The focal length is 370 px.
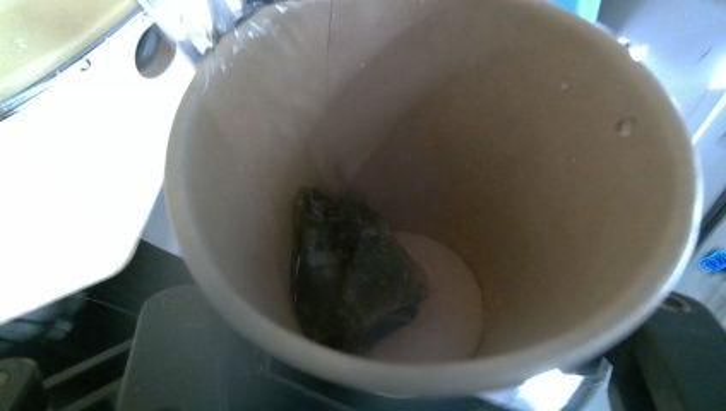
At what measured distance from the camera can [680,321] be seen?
6.1 cm

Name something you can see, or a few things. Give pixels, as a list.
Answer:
- cup (531, 154)
- wet dark tea bag (351, 271)

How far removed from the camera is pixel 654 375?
0.06m

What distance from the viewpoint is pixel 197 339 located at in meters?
0.06

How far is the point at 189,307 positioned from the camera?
0.219 feet

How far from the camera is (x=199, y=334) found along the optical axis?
0.201ft

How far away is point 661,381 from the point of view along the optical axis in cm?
5.4

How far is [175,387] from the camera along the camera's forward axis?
52 millimetres
